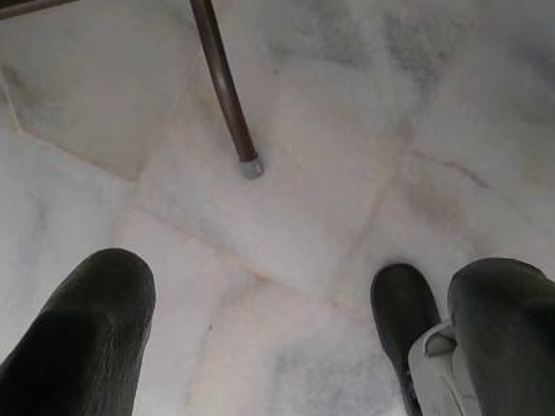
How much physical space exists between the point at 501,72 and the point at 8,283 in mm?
649

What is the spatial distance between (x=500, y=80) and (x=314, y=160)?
231mm

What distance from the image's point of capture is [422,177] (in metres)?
0.645

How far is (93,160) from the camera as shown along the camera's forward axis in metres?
0.686

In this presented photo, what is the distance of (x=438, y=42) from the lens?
25.90 inches

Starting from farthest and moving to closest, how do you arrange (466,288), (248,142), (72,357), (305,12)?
(305,12) → (248,142) → (466,288) → (72,357)

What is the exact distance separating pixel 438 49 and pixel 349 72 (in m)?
0.105

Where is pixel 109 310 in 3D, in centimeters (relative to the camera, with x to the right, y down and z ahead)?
(-2.4, 1.5, 7.8)

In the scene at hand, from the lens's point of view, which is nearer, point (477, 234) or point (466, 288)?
point (466, 288)

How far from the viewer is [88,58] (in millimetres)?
697

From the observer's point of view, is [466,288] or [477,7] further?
[477,7]

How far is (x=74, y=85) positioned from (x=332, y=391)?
49.1 centimetres

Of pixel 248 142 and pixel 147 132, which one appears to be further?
pixel 147 132

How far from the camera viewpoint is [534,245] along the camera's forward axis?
62.4 centimetres

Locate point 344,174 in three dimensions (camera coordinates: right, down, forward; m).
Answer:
(0.078, -0.038, 0.653)

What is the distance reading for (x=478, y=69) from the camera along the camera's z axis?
2.136 feet

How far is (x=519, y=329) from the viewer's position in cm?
7.9

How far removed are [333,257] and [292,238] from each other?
0.052 meters

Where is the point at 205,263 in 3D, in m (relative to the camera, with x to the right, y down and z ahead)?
(-0.087, 0.067, 0.657)

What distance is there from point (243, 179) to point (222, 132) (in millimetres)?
62

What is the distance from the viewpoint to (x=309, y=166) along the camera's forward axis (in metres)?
0.659

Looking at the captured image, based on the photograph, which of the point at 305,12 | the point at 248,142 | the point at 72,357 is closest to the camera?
the point at 72,357

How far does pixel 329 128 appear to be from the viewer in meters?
0.661
